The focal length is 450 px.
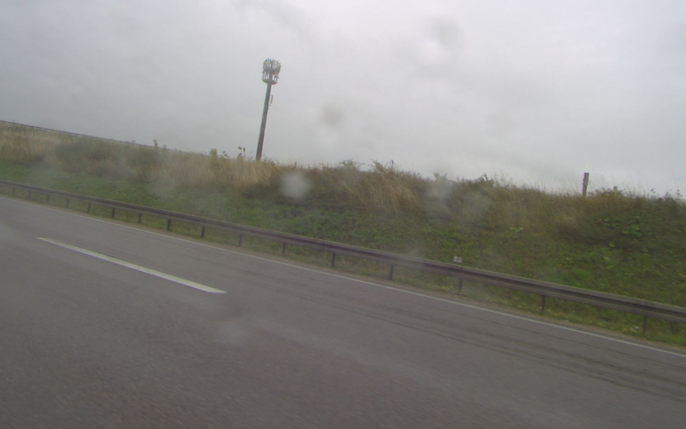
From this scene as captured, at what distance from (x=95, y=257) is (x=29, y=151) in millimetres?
35313

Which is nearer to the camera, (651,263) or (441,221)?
(651,263)

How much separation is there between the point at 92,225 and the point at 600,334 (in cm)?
1455

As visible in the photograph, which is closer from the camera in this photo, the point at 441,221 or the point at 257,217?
the point at 441,221

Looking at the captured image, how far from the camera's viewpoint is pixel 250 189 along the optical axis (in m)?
22.0

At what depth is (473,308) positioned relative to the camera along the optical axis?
8809 millimetres

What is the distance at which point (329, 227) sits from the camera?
17.6m

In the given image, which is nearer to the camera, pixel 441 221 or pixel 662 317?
pixel 662 317

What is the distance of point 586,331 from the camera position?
8.01 meters

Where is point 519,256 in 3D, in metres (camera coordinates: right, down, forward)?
(5.49, 1.25, 13.91)

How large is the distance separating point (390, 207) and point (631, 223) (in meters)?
8.29

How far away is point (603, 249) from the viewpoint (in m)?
13.4

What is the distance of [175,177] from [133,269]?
61.5 feet

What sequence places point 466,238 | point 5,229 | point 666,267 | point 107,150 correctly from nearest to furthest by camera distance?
point 5,229 < point 666,267 < point 466,238 < point 107,150

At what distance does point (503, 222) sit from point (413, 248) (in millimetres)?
3312

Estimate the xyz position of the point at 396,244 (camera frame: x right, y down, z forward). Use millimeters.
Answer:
(1871, 997, 15702)

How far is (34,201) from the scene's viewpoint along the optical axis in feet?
73.8

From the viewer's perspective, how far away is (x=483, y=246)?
1474cm

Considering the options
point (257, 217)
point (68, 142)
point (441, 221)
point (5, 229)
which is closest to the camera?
point (5, 229)

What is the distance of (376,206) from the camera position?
1830 centimetres

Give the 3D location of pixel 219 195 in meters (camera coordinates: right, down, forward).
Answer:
(-6.12, -0.94, 22.56)

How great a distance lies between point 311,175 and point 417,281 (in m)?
10.8

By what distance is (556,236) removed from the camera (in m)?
14.4
